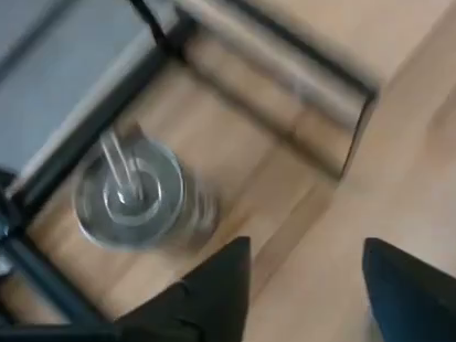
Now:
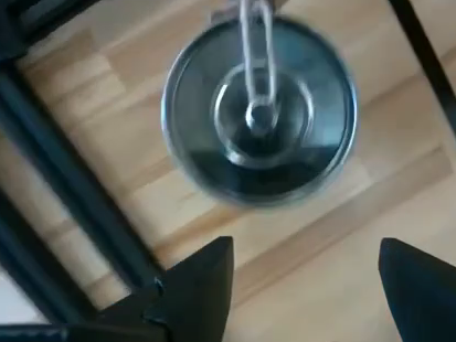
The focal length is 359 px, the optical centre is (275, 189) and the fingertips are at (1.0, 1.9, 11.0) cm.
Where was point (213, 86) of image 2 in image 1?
[102, 189]
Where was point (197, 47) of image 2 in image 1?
[90, 174]
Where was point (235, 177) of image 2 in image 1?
[133, 234]
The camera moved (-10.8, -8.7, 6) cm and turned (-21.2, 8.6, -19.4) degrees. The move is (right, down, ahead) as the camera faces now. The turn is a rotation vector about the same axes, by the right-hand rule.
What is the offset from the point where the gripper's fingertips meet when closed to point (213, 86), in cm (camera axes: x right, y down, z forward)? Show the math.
Match in image 1: (102, 189)
Lens distortion: small
Corrected for the turn = (102, 189) rotated by (21.2, -8.6, 19.4) degrees = (43, -38)
Parallax in x = 43 - 213 = -170 px
Pixels from centre = 43 - 275 = -232 px
Depth = (focal length × move right - pixels from centre × move ahead) / parallax = (359 × (-10.8) - (-232) × 6) / (-170) = (-3877.2 - (-1392)) / (-170) = -2485.2 / (-170) = 14.6 cm
Right of the camera = (x - centre x) × depth / focal length = (213 - 275) × 14.6 / 359 = -2.5 cm
Down from the camera = (y - centre y) × depth / focal length = (86 - 189) × 14.6 / 359 = -4.2 cm
From the fingertips = (right, down, depth) - fingertips = (-2.5, -4.2, 14.6) - (1.0, 1.9, 11.0) = (-3.5, -6.1, 3.6) cm
Would the fingertips close on that exact spot? no
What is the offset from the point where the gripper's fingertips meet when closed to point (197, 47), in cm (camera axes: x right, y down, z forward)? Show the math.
Match in image 1: (90, 174)
Lens distortion: small
Corrected for the turn = (90, 174) rotated by (21.2, -8.6, 19.4) degrees = (30, -65)
Parallax in x = 30 - 197 = -167 px
Pixels from centre = 30 - 275 = -245 px
Depth = (focal length × move right - pixels from centre × move ahead) / parallax = (359 × (-10.8) - (-245) × 6) / (-167) = (-3877.2 - (-1470)) / (-167) = -2407.2 / (-167) = 14.4 cm
Right of the camera = (x - centre x) × depth / focal length = (197 - 275) × 14.4 / 359 = -3.1 cm
Down from the camera = (y - centre y) × depth / focal length = (47 - 189) × 14.4 / 359 = -5.7 cm
From the fingertips = (right, down, depth) - fingertips = (-3.1, -5.7, 14.4) - (1.0, 1.9, 11.0) = (-4.1, -7.6, 3.4) cm
Would the fingertips close on that exact spot? no
